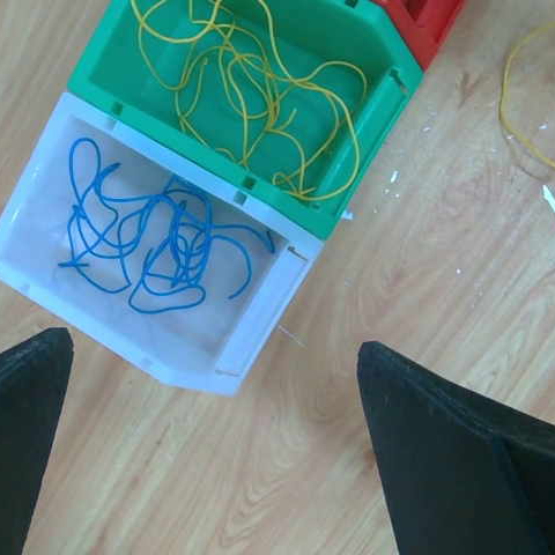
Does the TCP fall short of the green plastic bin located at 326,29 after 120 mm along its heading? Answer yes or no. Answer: yes
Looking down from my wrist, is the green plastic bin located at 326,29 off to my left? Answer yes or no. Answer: no
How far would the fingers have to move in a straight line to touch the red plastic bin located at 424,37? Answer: approximately 252 mm
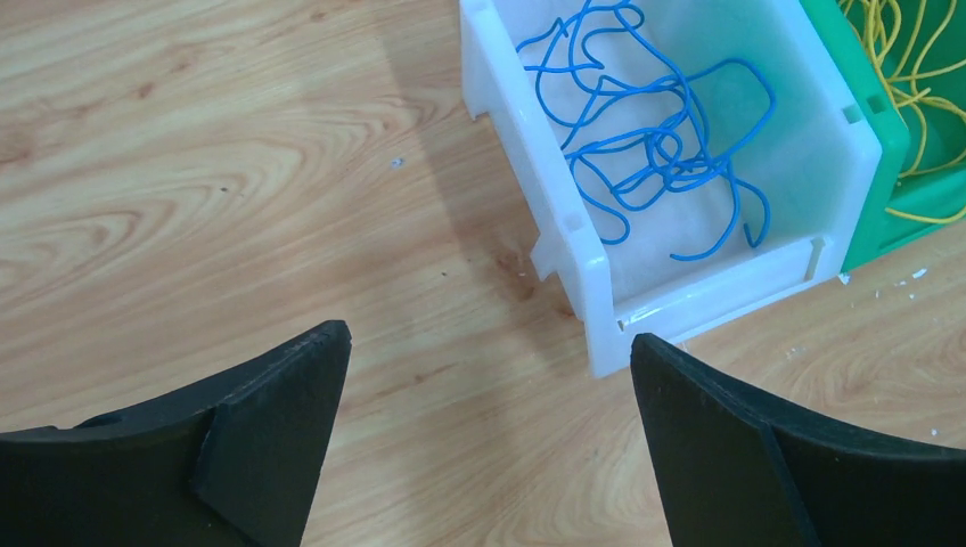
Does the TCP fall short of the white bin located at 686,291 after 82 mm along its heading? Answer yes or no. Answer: no
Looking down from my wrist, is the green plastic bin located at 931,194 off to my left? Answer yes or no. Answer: no
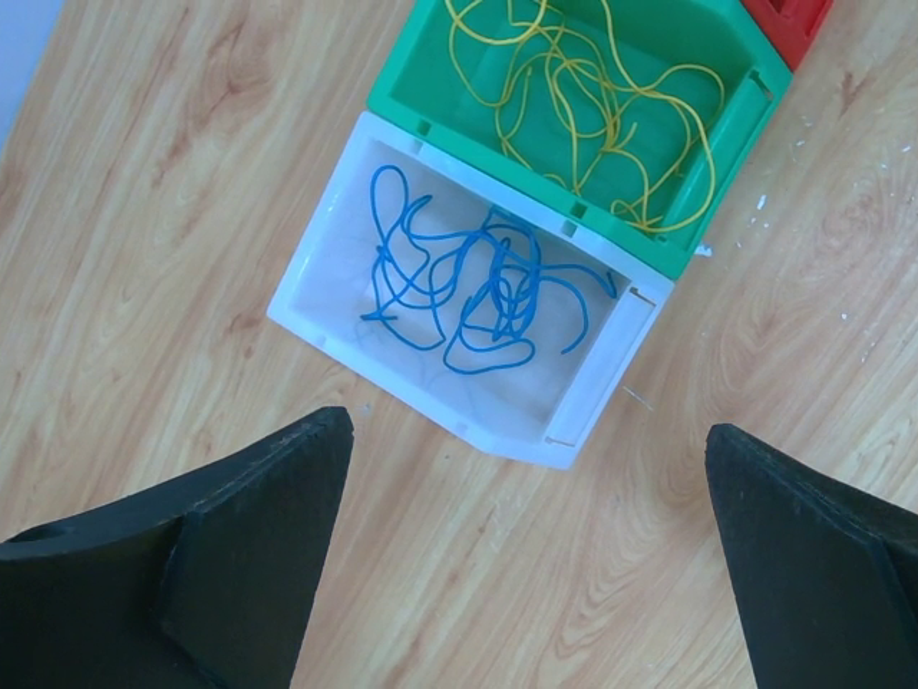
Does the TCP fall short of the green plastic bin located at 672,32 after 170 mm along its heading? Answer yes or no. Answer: yes
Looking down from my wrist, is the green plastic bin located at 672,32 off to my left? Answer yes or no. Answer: no
